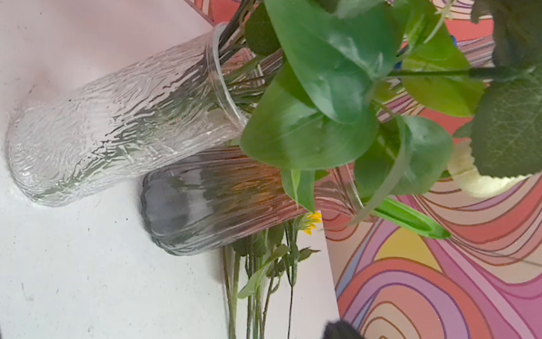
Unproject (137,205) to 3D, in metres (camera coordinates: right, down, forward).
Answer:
(-0.139, 0.036, 0.435)

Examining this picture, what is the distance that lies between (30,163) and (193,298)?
10.03 inches

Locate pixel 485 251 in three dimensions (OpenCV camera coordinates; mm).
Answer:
(356, 124, 898)

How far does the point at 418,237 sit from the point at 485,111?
784 millimetres

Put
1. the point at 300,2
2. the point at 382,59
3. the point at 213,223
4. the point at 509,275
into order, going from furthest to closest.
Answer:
1. the point at 509,275
2. the point at 213,223
3. the point at 382,59
4. the point at 300,2

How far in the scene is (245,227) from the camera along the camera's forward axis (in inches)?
16.79

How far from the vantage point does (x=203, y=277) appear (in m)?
0.518

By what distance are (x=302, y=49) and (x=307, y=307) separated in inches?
26.40

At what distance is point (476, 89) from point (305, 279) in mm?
624

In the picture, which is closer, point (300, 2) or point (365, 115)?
point (300, 2)

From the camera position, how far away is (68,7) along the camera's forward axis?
39.6 cm

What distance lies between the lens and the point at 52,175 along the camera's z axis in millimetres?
298

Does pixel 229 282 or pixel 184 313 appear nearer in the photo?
pixel 184 313

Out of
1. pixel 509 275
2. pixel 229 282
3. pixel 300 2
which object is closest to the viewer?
pixel 300 2

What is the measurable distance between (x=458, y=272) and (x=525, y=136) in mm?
766

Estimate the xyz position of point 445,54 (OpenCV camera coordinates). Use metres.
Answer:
(0.069, -0.046, 0.196)

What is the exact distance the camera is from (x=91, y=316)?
1.165ft

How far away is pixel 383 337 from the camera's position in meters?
0.931

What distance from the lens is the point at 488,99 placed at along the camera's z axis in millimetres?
195

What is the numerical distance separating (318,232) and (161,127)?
26.86 inches

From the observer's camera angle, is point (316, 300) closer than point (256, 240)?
No

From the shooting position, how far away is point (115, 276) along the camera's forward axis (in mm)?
389

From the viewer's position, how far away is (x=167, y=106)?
258 mm
